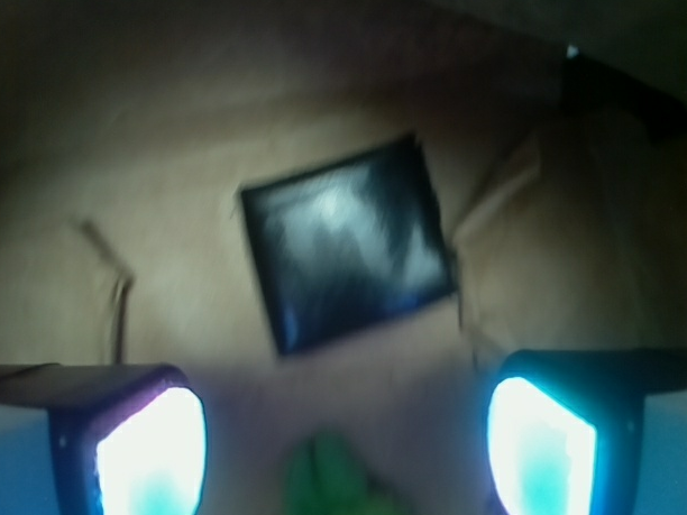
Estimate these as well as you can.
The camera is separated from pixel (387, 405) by 10.7 centimetres.
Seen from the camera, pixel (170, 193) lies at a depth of 10.6 centimetres.
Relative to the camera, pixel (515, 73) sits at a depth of 11.2 centimetres.
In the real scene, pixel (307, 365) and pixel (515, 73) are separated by 10.9 centimetres, point to point.
